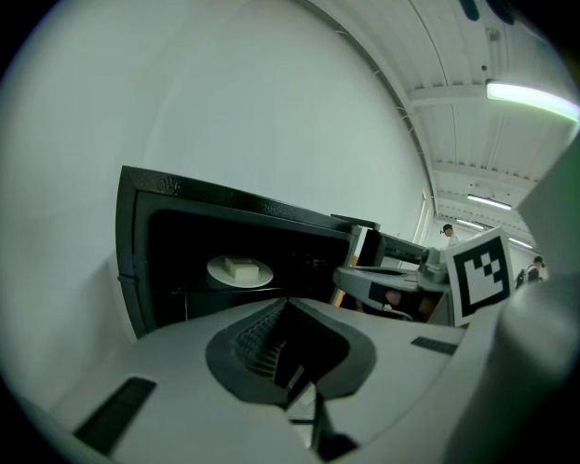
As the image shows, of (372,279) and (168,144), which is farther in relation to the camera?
(168,144)

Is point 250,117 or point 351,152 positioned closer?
point 250,117

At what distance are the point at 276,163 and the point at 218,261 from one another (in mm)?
527

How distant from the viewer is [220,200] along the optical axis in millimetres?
125

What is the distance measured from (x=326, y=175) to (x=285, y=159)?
0.952 feet

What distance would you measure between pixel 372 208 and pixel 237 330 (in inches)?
55.08

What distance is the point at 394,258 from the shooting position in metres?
0.248

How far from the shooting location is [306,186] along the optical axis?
754 millimetres

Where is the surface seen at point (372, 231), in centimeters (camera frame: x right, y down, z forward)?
(15.5, -0.1, 24.2)

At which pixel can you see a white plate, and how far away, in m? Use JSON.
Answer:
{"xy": [224, 273], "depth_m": 0.272}

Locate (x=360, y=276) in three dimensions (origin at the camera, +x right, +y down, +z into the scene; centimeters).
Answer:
(7.8, 4.9, 14.2)

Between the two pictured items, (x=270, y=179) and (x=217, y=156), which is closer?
(x=217, y=156)

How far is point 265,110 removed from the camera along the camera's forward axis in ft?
1.721

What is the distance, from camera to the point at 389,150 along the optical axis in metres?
1.155

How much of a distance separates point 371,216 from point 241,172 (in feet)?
3.859

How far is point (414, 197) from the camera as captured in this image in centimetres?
190.2

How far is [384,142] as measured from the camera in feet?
3.552

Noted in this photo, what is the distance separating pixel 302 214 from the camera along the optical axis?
0.604 feet
